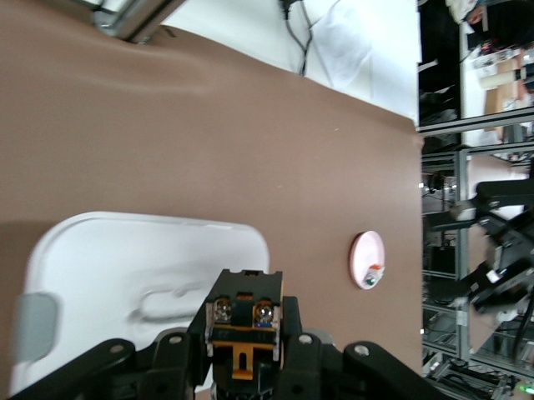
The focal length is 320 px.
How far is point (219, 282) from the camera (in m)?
0.141
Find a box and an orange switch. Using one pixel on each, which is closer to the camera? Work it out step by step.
Box: pixel (125, 276), depth ≈ 37.5 cm
Orange switch: pixel (243, 332), depth ≈ 12.3 cm
Comparison: 12.3 < 37.5
Closer to the camera: orange switch
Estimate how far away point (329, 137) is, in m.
0.900
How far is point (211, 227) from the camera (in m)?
0.459
